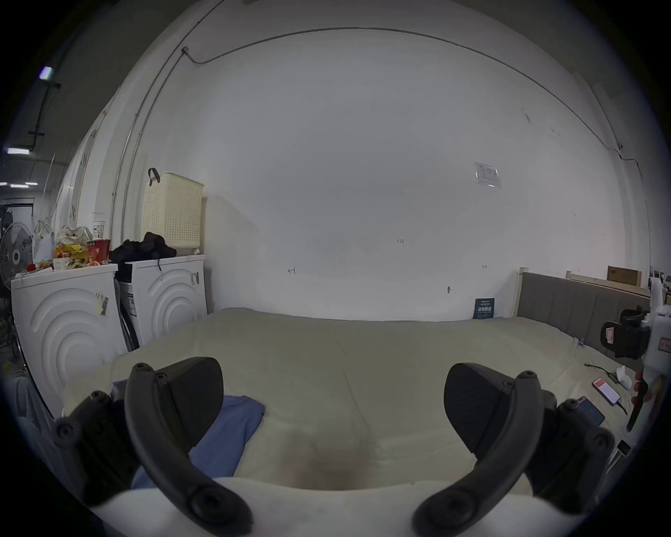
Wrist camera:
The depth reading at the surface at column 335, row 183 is 1111 mm.
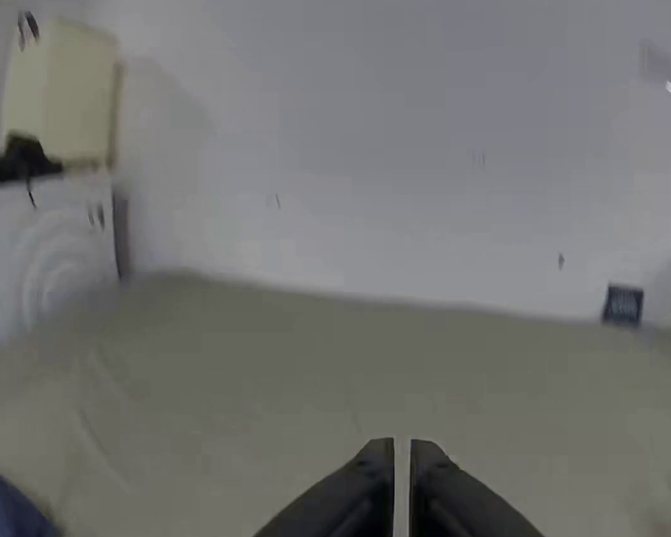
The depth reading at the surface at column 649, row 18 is 757 mm.
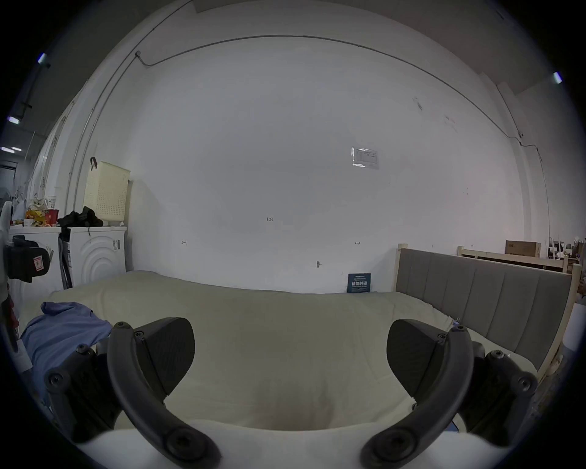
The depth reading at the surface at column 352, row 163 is 1143 mm.
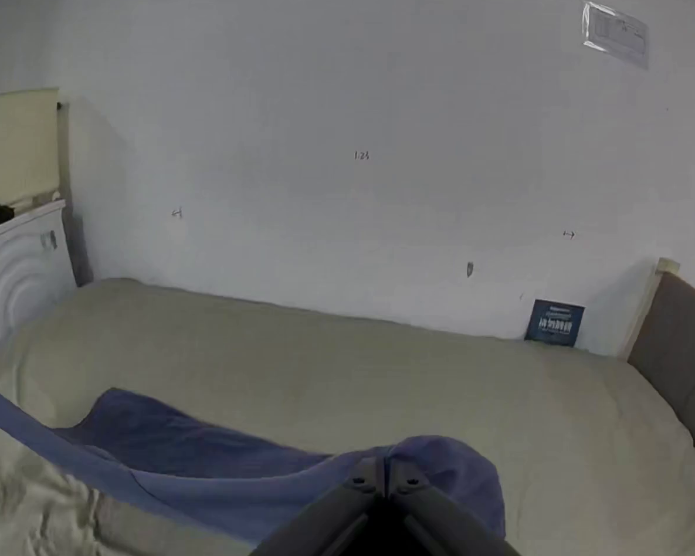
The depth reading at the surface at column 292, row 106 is 868 mm.
